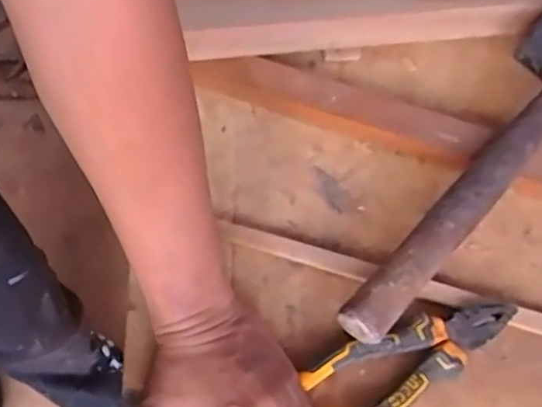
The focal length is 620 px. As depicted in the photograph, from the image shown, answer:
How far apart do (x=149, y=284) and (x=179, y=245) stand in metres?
0.04

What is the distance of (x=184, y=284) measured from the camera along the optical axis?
38.0cm

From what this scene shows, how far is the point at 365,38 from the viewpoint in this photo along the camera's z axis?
55.6 centimetres

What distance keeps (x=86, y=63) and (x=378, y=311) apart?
0.830 ft

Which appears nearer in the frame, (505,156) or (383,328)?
(383,328)

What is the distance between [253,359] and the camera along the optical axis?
0.41 m

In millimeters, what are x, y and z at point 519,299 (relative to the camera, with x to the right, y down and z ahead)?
(172, 72, 504)

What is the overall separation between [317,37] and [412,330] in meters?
0.25

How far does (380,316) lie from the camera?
1.408 ft

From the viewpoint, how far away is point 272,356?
0.42m

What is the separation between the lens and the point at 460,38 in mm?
592

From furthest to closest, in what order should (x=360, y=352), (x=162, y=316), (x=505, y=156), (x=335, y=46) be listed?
(x=335, y=46) → (x=505, y=156) → (x=360, y=352) → (x=162, y=316)

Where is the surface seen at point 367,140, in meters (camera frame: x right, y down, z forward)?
(0.071, -0.049, 0.536)

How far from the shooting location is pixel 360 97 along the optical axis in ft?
1.78

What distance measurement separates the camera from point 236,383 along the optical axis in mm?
384

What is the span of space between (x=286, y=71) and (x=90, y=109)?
0.866 feet

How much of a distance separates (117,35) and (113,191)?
0.320ft

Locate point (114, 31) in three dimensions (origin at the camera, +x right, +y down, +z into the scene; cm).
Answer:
(-7.1, -7.7, 27.8)

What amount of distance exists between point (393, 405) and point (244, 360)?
10.6 cm

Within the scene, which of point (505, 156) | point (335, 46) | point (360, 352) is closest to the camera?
point (360, 352)

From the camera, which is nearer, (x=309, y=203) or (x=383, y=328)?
(x=383, y=328)

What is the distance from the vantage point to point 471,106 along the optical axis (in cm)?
57.7

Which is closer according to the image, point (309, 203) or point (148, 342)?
point (148, 342)
